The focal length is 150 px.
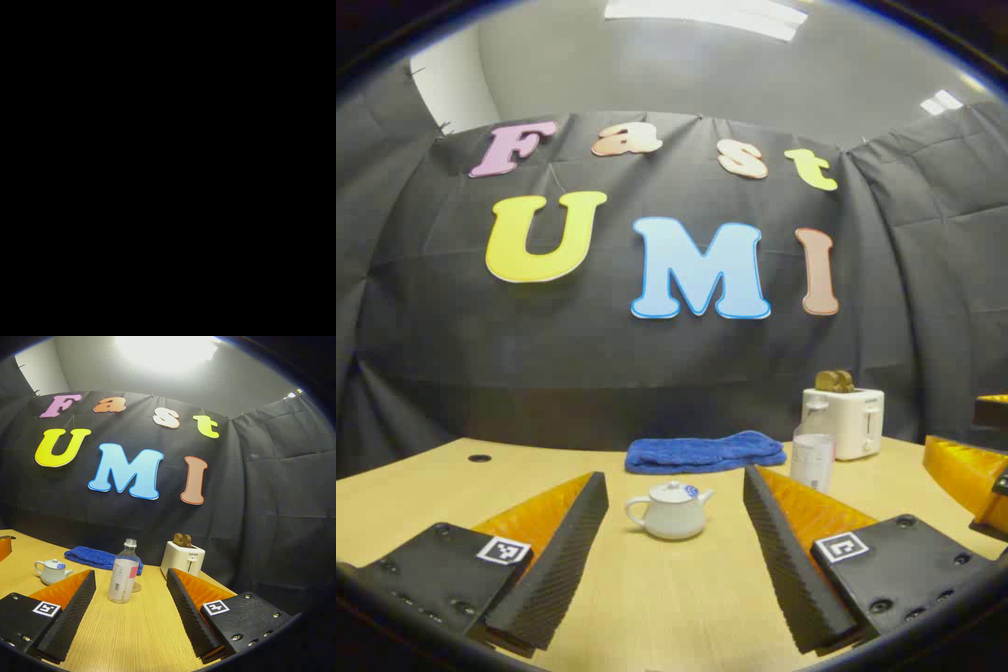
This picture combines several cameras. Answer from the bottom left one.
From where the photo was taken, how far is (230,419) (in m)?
1.153

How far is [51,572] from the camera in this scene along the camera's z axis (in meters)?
0.231

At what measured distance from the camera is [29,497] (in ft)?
1.705

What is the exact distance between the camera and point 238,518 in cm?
88.4

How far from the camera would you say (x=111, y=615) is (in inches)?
8.43

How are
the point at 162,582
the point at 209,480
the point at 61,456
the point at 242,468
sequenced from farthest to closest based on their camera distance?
the point at 242,468
the point at 209,480
the point at 61,456
the point at 162,582

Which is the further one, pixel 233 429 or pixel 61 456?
pixel 233 429

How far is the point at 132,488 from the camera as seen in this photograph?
0.705 meters

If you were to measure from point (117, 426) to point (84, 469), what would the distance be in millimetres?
405

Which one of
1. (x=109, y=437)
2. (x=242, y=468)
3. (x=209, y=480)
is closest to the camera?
(x=109, y=437)

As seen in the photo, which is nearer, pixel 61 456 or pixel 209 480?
pixel 61 456

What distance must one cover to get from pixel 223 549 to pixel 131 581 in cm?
68.1

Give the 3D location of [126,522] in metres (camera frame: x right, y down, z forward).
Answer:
(-0.194, 0.098, 0.676)

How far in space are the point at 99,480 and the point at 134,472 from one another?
187 millimetres

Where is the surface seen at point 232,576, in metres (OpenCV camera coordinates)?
(0.464, 0.520, 0.805)

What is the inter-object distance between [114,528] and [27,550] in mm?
426

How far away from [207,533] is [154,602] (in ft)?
1.829

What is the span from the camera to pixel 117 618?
210 millimetres

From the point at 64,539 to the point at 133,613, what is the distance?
0.559 metres

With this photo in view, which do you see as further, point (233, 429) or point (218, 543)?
point (233, 429)

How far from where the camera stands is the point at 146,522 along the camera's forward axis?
709 mm

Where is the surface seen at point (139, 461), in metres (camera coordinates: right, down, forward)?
(-0.144, -0.260, 0.749)

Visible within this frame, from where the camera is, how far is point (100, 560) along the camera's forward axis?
496 millimetres
